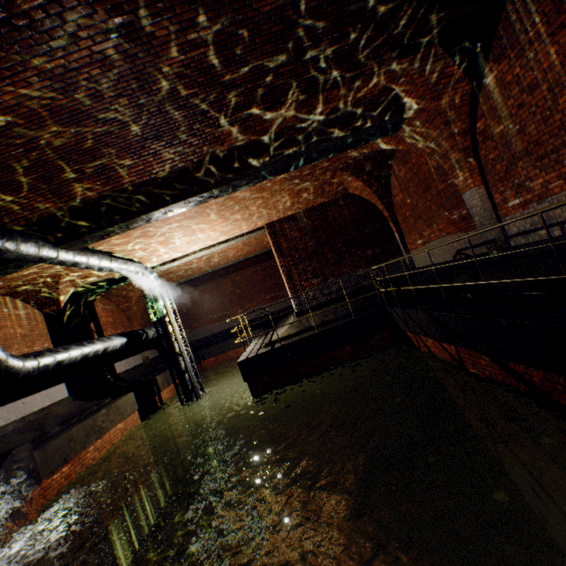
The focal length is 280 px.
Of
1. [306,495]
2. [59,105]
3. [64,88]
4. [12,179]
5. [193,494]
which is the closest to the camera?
[64,88]

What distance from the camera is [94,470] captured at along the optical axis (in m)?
8.11

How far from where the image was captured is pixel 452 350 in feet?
19.5

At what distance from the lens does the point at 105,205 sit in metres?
6.08

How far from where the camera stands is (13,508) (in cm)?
592

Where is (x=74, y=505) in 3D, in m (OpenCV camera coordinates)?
(-5.30, 5.66, 7.20)

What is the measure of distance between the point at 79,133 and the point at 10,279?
6699 millimetres

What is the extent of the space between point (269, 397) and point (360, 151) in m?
7.97

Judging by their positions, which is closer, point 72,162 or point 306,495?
point 72,162

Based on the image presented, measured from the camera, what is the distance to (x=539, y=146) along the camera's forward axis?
5.01 metres

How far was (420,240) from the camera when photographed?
10.0m

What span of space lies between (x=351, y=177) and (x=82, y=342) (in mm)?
10593

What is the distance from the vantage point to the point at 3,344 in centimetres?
917

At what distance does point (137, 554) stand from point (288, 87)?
12734 millimetres

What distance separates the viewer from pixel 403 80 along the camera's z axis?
5547 millimetres

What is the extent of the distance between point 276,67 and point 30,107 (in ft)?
11.1

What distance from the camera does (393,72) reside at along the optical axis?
539 cm

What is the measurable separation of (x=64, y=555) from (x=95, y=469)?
6.26 ft

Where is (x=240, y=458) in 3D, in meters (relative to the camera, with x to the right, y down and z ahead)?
(-2.00, 8.35, 13.46)

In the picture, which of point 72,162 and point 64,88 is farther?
point 72,162

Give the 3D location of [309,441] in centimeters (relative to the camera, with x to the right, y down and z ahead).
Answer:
(82, 497, 885)

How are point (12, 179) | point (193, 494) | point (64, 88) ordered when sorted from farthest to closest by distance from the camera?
point (193, 494), point (12, 179), point (64, 88)
